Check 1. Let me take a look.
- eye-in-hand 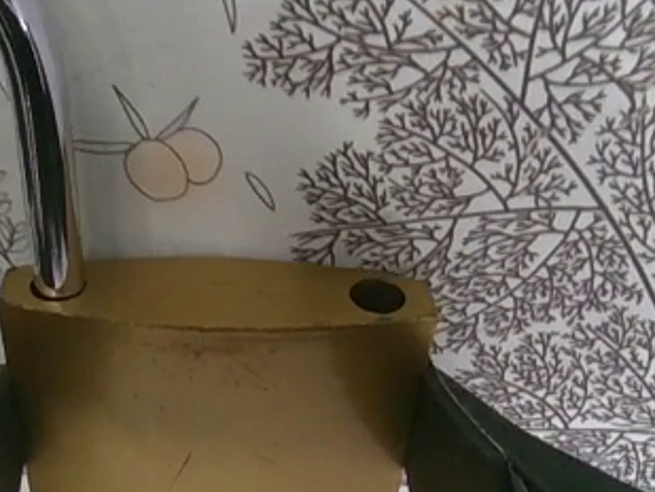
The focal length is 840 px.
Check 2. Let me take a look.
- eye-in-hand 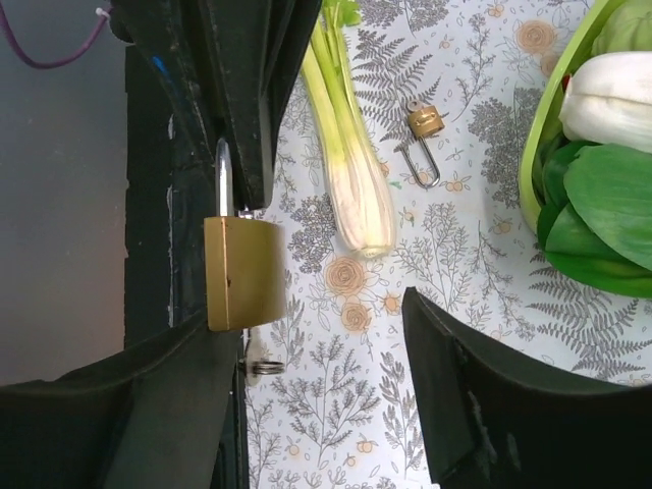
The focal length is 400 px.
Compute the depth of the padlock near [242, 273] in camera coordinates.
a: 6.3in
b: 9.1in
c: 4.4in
c

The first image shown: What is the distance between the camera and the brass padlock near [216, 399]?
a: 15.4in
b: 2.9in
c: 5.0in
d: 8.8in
c

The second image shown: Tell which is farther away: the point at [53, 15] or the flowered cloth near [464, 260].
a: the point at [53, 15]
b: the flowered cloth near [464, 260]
a

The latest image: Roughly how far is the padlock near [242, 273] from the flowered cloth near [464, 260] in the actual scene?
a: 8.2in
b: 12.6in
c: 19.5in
b

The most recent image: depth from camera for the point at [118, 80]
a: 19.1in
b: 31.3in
a

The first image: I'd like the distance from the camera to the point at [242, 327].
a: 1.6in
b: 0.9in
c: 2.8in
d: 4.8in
d

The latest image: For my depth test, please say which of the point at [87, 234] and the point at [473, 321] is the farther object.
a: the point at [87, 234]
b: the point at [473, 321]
a

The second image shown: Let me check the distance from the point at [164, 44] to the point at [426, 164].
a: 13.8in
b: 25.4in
a

